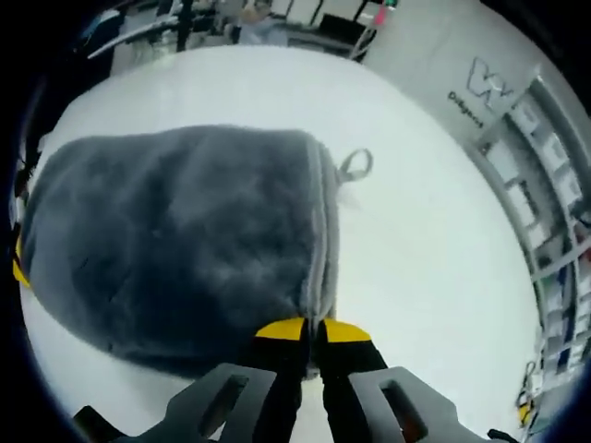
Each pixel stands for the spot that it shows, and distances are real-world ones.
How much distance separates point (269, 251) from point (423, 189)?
0.815 feet

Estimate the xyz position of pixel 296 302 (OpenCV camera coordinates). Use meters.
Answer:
(-0.006, 0.043, 0.112)

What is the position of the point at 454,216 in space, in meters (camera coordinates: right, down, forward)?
(0.246, -0.024, 0.260)

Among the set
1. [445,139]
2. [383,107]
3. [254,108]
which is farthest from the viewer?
[445,139]

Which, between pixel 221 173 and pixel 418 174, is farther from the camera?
pixel 418 174

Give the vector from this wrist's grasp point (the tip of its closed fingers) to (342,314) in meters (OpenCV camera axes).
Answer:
(0.014, 0.007, 0.007)

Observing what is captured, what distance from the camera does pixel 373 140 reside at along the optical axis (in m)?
0.27

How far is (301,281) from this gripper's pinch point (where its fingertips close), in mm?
30

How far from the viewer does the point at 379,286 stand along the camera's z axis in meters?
0.15

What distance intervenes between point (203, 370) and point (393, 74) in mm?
2983

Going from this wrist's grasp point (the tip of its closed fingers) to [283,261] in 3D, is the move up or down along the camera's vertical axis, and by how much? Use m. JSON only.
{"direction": "up", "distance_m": 0.036}

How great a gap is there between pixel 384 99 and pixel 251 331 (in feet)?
1.98

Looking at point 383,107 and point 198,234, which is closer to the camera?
point 198,234

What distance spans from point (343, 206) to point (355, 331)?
4.74 inches

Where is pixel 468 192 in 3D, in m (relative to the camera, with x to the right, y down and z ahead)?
(0.390, -0.092, 0.349)

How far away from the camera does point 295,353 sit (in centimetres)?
6.9

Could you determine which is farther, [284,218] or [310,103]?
[310,103]

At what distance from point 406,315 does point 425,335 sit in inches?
1.40

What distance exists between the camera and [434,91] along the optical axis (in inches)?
63.06

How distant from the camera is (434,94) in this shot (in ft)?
5.33

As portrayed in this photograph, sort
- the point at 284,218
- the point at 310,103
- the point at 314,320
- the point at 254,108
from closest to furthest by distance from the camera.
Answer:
the point at 314,320 → the point at 284,218 → the point at 254,108 → the point at 310,103

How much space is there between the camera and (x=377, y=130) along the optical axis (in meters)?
0.29

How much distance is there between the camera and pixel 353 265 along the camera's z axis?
0.16m

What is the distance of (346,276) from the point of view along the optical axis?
15.0 cm

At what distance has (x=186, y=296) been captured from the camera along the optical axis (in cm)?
9.8

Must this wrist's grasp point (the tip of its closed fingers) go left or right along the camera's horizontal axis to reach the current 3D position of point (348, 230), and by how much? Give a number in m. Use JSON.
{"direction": "right", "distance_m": 0.025}
